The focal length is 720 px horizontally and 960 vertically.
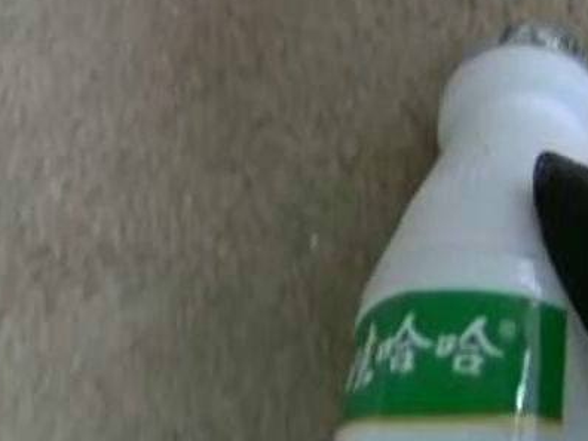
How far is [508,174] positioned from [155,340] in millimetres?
77

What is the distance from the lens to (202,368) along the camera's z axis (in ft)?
0.521

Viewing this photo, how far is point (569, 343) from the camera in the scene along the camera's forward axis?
118 millimetres

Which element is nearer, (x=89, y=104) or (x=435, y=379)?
(x=435, y=379)

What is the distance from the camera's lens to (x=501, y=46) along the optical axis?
155 mm

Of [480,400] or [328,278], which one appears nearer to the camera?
[480,400]

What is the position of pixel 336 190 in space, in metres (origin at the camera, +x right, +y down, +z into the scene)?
(0.009, -0.005, 0.171)

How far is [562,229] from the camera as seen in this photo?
0.401 ft

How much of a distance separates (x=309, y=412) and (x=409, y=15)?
77 mm

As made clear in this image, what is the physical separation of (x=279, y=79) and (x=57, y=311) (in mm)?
68

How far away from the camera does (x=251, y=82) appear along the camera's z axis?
0.178 metres

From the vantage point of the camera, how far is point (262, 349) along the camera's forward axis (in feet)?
0.526

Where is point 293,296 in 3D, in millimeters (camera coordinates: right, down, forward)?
(-1, 13, 164)

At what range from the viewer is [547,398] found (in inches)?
4.42

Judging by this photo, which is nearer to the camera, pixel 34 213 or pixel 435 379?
pixel 435 379

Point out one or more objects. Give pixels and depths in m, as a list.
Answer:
- bottle (483,370): 0.113 m

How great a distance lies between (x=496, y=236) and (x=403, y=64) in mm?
62

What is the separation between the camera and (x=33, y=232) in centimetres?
16.5
